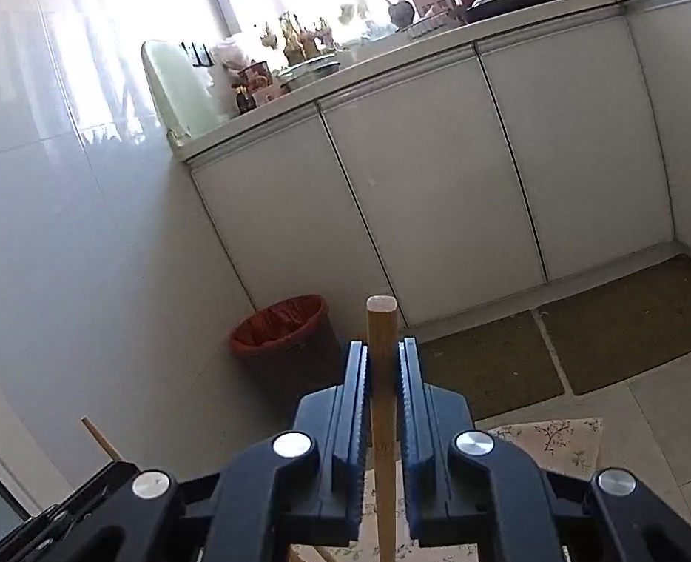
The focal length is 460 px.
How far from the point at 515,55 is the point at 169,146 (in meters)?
0.91

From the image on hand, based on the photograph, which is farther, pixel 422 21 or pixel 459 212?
pixel 422 21

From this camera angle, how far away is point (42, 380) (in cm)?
59.4

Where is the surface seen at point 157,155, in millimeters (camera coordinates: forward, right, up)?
(1058, -482, 309)

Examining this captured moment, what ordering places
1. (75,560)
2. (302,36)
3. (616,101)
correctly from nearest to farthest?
1. (75,560)
2. (616,101)
3. (302,36)

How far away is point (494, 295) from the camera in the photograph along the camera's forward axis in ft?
3.91

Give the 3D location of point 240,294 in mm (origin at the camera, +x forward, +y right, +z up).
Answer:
(1278, -299, -40)

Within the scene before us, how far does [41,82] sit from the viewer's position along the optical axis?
0.70 meters

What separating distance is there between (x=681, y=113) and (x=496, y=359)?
75.7 cm

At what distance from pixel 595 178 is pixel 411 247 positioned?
51.4 centimetres

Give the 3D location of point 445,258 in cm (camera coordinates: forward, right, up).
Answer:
(116.5, 26.0, 5.7)

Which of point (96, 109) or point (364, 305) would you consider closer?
point (96, 109)

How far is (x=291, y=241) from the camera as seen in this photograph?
1.21m

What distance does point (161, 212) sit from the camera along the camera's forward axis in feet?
3.36

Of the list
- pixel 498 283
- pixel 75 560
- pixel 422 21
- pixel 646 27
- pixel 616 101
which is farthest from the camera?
pixel 422 21

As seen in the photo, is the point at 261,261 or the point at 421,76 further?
the point at 261,261

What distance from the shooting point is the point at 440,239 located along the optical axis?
1.14 metres

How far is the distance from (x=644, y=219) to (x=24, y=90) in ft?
4.87

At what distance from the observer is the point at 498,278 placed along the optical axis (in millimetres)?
1168

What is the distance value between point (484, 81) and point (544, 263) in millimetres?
501

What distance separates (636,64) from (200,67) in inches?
51.78

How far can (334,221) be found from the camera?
1167mm

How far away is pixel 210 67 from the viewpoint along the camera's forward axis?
55.60 inches
